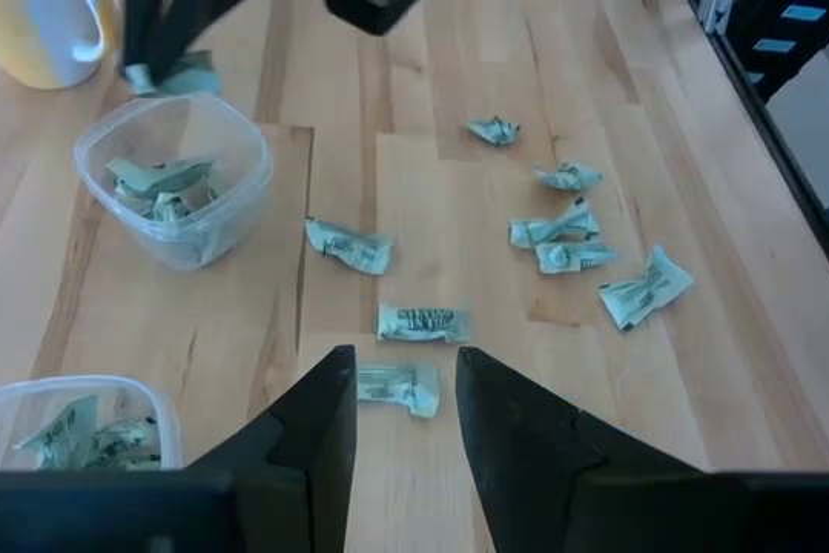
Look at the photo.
Counting only the direction the gripper points, the green-and-white packet at x=633, y=298 is ahead of the jaw tips by 18 cm.
The pale green-and-white wrapper at x=531, y=231 lies roughly 23 cm from the fingertips.
To line the gripper up with the green-and-white packet at x=633, y=298, it needs to move 15 cm to the right.
